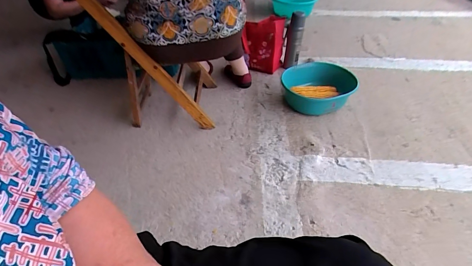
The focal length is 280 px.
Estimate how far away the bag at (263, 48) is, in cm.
146.2
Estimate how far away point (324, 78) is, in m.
1.154
